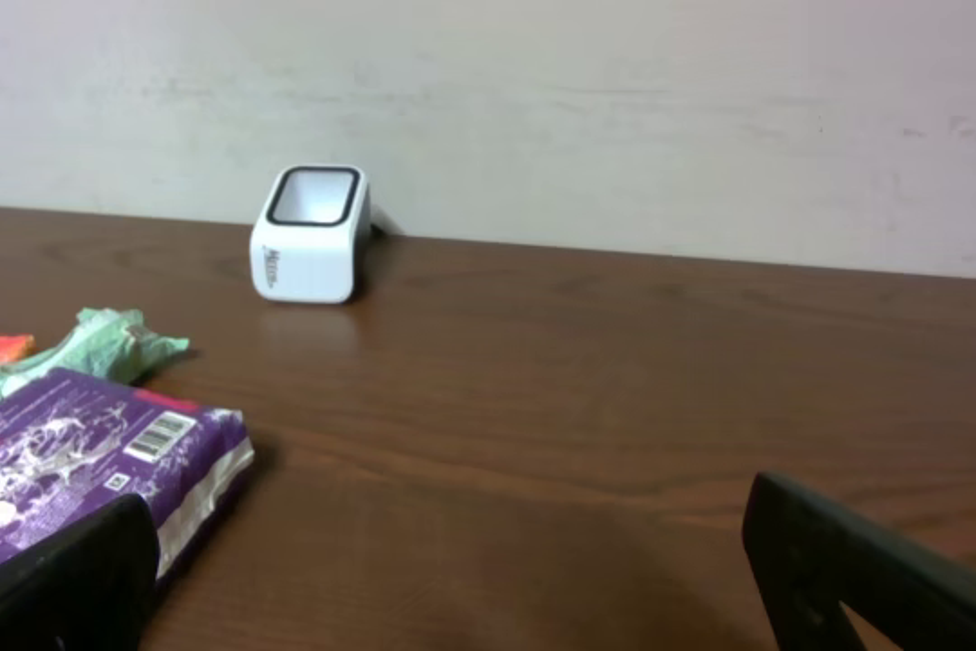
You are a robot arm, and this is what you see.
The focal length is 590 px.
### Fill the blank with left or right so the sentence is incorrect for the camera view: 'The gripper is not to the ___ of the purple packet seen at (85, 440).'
Right.

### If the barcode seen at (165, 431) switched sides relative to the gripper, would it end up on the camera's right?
Yes.

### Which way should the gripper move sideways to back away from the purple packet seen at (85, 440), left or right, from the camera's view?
Right.

